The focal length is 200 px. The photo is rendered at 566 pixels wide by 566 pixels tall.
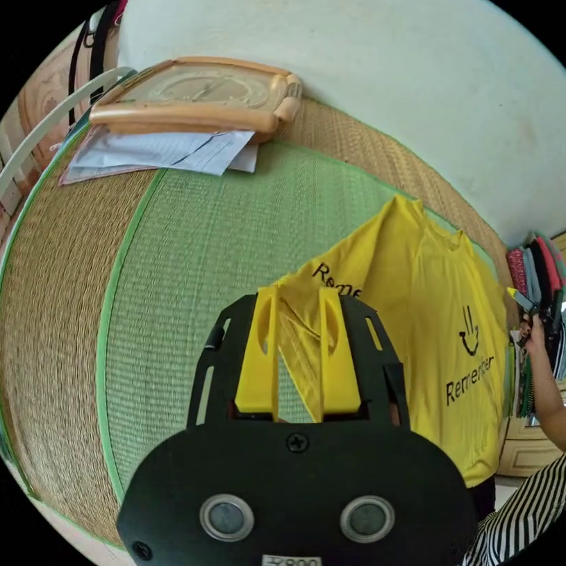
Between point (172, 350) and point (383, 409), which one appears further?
point (172, 350)

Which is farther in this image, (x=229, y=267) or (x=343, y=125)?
(x=343, y=125)

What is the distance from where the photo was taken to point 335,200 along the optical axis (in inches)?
8.55

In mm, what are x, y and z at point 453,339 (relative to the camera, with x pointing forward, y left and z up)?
(214, -257, -82)

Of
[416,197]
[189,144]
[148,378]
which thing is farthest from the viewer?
[416,197]

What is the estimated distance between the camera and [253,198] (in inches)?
7.33

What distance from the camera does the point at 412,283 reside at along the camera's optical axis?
21.0 cm

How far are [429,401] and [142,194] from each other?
1.312ft

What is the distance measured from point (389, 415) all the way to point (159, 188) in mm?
241

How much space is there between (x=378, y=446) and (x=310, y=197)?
0.725ft

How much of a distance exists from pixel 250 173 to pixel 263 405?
0.213 meters

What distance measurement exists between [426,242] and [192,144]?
339mm

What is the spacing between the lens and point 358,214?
22.1 centimetres

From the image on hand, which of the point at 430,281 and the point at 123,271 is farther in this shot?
the point at 430,281

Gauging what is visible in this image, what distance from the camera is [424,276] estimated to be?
0.224 metres

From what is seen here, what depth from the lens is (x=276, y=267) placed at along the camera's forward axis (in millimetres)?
170

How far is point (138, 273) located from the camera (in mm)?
136

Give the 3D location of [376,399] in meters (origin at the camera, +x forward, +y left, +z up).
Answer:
(0.057, -0.033, -0.042)

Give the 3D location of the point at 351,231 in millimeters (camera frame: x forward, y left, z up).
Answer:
(209, -77, 59)

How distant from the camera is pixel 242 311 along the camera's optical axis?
10.0cm

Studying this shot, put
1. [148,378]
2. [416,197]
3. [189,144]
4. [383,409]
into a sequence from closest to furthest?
[383,409], [148,378], [189,144], [416,197]

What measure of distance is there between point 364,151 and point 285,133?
0.493 feet

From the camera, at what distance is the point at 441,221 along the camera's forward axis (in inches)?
11.98
